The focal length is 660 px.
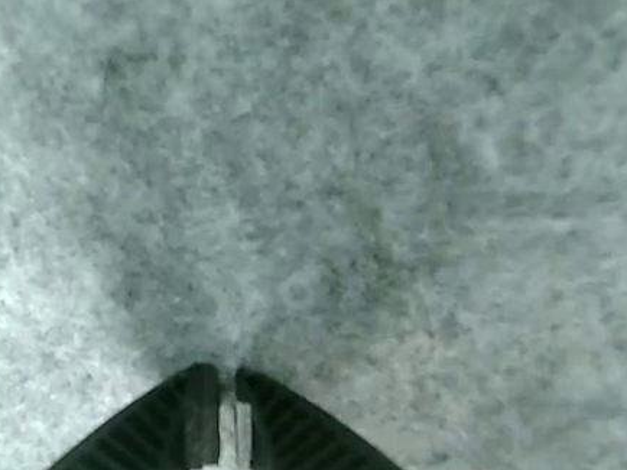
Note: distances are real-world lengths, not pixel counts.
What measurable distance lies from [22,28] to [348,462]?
0.095 metres

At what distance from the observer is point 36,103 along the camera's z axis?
122 mm

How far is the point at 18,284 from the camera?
0.132 meters

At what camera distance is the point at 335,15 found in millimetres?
123

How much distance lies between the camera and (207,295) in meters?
0.136

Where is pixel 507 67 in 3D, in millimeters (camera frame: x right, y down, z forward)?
(35, -31, 128)

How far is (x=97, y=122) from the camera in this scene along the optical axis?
0.124 metres

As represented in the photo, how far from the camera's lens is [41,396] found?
140 millimetres

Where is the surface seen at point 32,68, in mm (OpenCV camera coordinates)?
(-52, -31, 120)

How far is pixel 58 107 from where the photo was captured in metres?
0.122

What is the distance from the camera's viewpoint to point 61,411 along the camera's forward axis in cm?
14.1

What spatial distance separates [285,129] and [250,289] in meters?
0.034

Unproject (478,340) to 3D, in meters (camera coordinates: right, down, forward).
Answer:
(0.035, 0.023, 0.144)

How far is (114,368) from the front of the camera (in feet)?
0.457

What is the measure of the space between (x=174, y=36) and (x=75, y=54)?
0.061ft

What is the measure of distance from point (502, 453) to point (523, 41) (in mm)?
88

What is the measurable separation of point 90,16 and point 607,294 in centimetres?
11.6

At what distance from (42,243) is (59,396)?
36mm
